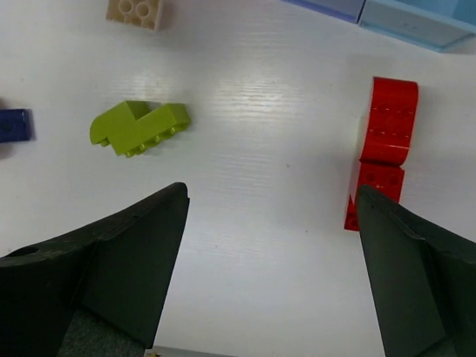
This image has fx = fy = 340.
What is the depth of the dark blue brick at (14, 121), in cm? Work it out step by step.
Physical size ≈ 3.1 cm
Opposite edges: (14, 109), (14, 141)
Size in pixels = 141 − 109 = 32 px
Distance from the camera = focal length × physical size / size in pixels = 340 × 3.1 / 32 = 32.9 cm
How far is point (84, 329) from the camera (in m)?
0.076
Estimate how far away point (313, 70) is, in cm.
29.6
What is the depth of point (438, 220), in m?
0.297
